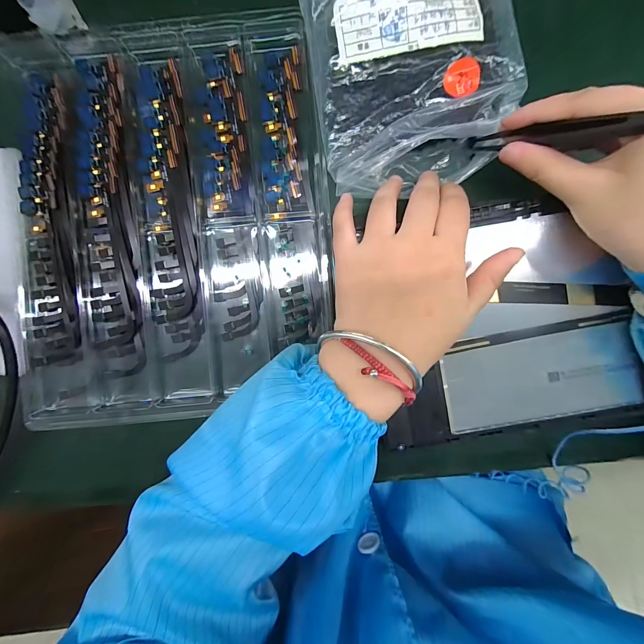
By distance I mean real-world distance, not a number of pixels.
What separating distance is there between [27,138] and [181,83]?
4.26 inches

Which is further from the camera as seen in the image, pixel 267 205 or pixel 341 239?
pixel 267 205

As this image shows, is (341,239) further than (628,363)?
No

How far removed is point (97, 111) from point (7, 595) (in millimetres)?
653

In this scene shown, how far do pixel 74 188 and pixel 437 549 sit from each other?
376mm

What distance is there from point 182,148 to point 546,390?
29.3 centimetres

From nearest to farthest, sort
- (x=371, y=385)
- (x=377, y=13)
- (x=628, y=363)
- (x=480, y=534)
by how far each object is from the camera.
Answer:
1. (x=371, y=385)
2. (x=377, y=13)
3. (x=628, y=363)
4. (x=480, y=534)

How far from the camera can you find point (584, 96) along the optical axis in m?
0.155

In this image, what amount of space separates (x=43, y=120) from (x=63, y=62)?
42mm

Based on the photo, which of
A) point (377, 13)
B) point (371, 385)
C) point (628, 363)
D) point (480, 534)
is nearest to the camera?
point (371, 385)

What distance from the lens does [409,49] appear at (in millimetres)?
192

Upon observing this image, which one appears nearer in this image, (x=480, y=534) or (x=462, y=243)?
(x=462, y=243)

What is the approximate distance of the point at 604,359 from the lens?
21.3cm

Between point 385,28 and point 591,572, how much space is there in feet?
1.620

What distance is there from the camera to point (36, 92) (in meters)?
0.185

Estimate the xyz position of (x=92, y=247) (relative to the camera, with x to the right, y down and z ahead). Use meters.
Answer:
(-0.161, -0.053, 0.201)

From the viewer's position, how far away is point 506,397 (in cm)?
21.4

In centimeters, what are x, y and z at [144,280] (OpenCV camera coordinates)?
(-12.3, -3.0, 20.2)

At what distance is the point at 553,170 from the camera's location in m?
0.175

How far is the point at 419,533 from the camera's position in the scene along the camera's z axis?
10.39 inches

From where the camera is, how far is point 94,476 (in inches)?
12.75

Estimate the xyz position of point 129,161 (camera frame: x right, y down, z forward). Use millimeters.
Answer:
(-132, -110, 194)

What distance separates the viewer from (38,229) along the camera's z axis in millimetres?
194
